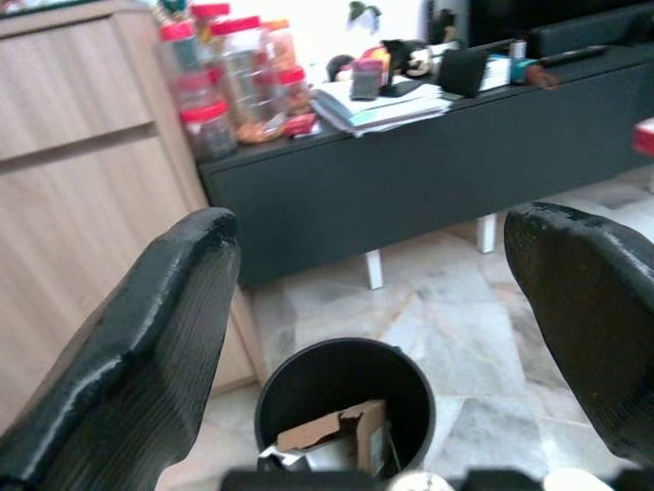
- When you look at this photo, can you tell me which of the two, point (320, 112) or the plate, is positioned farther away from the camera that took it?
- I can't spot any plate.
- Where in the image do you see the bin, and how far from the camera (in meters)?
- (343, 393), 0.857 meters
